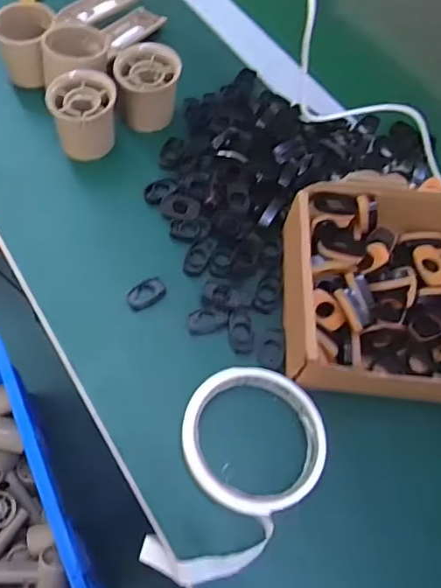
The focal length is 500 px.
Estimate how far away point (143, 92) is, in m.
0.43
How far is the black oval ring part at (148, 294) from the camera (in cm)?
39.0
